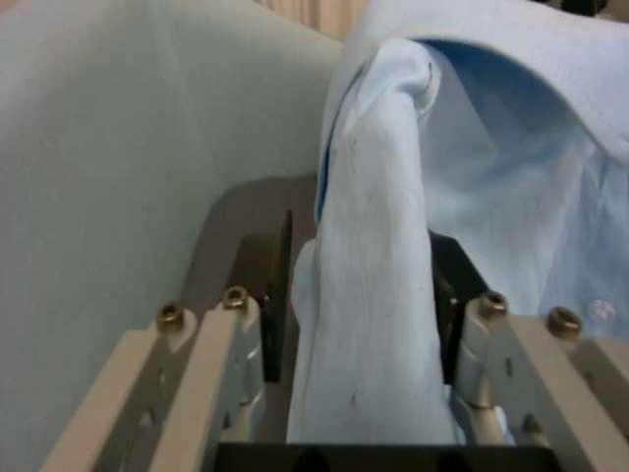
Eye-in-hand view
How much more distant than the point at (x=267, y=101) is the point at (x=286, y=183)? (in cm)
9.5
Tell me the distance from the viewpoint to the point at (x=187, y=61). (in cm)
58.0
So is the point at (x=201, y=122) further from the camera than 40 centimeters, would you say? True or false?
true
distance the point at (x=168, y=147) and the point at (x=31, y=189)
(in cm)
24.8
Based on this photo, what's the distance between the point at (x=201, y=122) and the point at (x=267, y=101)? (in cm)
14.2
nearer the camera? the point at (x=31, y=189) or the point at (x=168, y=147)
point at (x=31, y=189)
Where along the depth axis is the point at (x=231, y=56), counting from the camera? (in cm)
57.6
